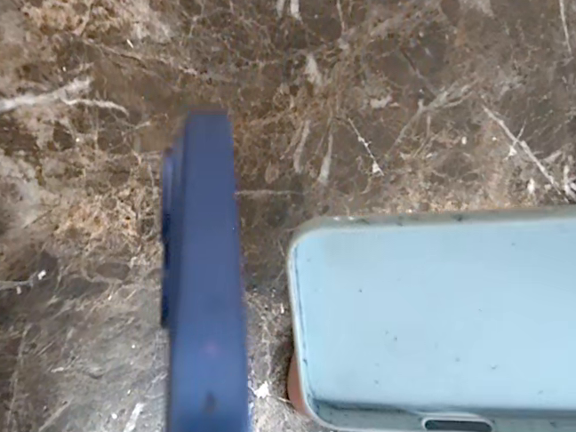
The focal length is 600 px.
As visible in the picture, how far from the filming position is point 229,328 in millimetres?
60

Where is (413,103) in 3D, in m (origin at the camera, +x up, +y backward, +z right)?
(0.057, -0.332, 0.064)

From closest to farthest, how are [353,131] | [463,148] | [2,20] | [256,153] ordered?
1. [2,20]
2. [256,153]
3. [353,131]
4. [463,148]

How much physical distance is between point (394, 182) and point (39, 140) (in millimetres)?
186

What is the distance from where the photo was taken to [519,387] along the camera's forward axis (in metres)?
0.220

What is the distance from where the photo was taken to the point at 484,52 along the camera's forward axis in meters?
0.373

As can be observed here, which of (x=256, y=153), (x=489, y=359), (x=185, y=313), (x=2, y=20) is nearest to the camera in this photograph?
(x=185, y=313)

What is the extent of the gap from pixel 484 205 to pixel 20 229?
267 mm

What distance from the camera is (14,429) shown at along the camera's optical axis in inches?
7.79

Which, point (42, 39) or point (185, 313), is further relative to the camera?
point (42, 39)

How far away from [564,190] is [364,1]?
200 millimetres

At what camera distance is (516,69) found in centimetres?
39.4

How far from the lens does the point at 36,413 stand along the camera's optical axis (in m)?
0.202

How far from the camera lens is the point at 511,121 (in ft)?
1.278

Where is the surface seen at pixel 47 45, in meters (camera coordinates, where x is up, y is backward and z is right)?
(0.058, -0.204, -0.089)

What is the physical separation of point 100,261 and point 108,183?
0.091 ft

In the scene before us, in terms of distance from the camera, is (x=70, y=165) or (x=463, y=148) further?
(x=463, y=148)

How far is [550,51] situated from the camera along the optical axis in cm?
41.9

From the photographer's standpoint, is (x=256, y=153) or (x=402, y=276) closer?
(x=402, y=276)

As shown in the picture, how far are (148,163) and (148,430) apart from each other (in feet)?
0.318

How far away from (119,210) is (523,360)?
14.8 cm

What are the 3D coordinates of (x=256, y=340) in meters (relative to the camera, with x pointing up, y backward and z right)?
(-0.050, -0.265, -0.016)

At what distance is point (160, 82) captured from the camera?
0.769ft
